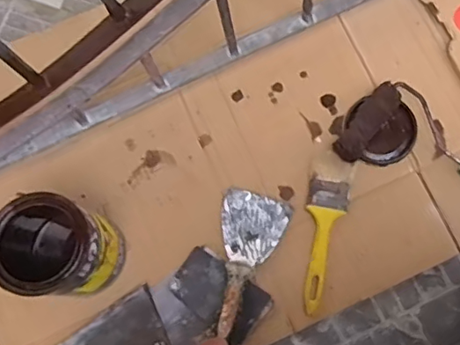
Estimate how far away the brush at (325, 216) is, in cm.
67.2
